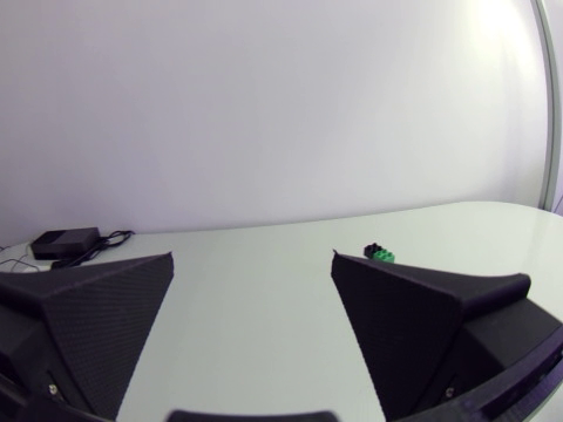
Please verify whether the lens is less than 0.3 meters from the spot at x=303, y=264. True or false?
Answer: False.
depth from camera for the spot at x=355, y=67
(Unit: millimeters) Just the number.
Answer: 659
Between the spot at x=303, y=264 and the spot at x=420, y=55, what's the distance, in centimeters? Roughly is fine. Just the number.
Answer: 72
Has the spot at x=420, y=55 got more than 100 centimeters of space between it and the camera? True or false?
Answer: False.
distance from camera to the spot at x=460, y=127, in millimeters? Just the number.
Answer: 758
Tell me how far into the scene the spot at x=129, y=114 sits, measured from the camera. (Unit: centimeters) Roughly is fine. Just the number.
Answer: 63
